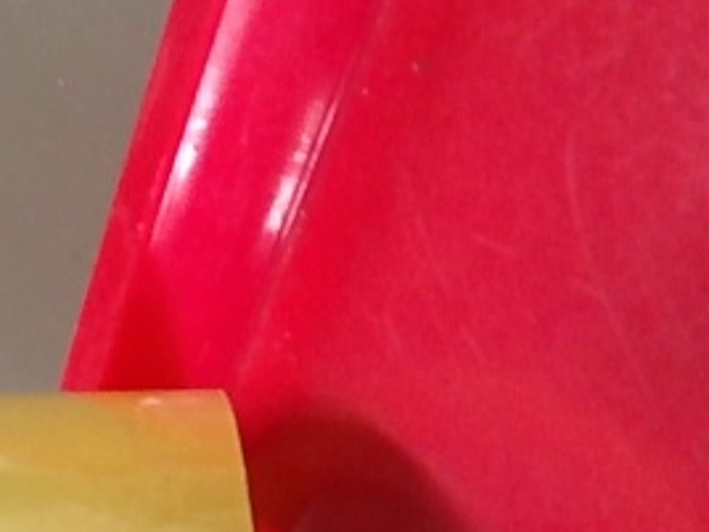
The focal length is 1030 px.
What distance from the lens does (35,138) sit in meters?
0.283

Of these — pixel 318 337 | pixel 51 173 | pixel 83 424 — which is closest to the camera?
pixel 83 424

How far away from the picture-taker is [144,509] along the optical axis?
0.444ft

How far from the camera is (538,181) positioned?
17.4 centimetres

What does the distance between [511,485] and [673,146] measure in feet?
0.193

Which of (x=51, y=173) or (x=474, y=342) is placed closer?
(x=474, y=342)

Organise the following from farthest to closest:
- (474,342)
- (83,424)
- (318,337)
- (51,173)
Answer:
(51,173)
(318,337)
(474,342)
(83,424)

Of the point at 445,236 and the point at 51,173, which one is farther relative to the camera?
the point at 51,173

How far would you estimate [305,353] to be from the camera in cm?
20.9

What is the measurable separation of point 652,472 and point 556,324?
0.089 ft

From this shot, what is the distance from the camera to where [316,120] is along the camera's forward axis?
20.3 centimetres

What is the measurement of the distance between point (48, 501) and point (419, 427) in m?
0.076

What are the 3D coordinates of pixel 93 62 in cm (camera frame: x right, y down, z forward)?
(-6.7, -5.2, 26.3)

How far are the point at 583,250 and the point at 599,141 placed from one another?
0.054 feet

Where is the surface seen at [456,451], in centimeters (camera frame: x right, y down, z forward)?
(1.7, 3.3, 18.3)

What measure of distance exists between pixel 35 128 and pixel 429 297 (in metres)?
0.147

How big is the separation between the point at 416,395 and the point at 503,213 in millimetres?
36

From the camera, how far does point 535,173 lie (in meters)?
0.174

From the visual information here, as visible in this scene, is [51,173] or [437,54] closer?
[437,54]

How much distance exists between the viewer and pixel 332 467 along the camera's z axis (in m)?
0.203

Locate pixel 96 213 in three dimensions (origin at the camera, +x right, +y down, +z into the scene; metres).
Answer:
(-0.067, -0.014, 0.262)

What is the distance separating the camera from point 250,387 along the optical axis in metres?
0.220

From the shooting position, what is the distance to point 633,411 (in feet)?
0.531
